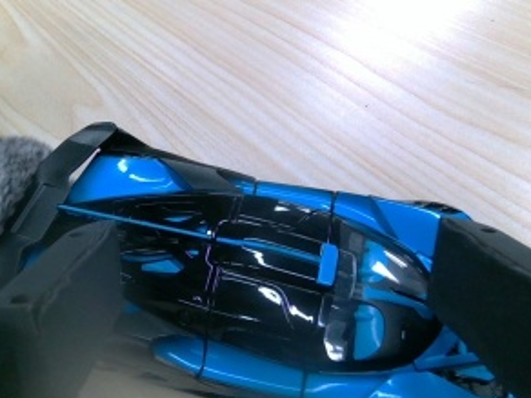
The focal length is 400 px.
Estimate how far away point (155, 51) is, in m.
0.207
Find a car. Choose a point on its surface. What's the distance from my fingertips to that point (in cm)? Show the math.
Where the fingertips would meet: at (272, 240), depth: about 11.2 cm
Car: at (277, 313), depth: about 9.7 cm
Ahead = object depth - fingertip depth = 9.7 - 11.2 = -1.5 cm
Right of the fingertips: about 0.0 cm
Down from the fingertips: about 1.7 cm
Straight-line distance = sqrt(ahead^2 + right^2 + down^2) = sqrt((-1.5)^2 + 0.0^2 + 1.7^2) = 2.3 cm
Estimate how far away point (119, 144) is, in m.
0.126
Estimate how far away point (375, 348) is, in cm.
9.5
